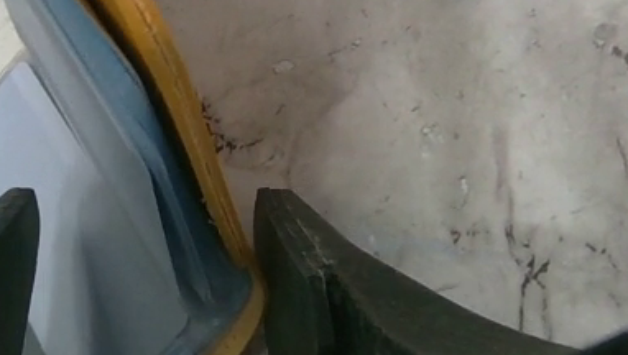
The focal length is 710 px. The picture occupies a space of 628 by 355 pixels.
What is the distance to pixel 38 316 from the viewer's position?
15.7 cm

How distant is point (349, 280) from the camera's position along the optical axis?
0.10m

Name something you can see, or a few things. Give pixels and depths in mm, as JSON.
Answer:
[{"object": "card", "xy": [74, 250], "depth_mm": 155}]

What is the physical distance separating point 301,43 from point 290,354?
0.238 feet

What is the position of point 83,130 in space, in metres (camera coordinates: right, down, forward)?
(-0.049, -0.010, 0.146)

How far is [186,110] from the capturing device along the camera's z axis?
0.393ft

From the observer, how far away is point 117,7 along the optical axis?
0.11m

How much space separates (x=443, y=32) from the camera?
0.490 feet

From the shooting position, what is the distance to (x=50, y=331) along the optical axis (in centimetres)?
15.4

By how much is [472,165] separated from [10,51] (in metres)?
0.13

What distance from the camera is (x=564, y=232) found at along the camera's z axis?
0.447 feet

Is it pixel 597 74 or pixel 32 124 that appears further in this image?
pixel 32 124

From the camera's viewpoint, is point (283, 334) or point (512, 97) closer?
point (283, 334)

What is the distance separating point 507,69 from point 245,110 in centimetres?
5.5

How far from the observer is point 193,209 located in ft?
0.42

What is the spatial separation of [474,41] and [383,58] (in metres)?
0.02

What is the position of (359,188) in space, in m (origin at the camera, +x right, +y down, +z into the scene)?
(0.008, 0.002, 0.150)

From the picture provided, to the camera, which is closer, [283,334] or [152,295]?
[283,334]
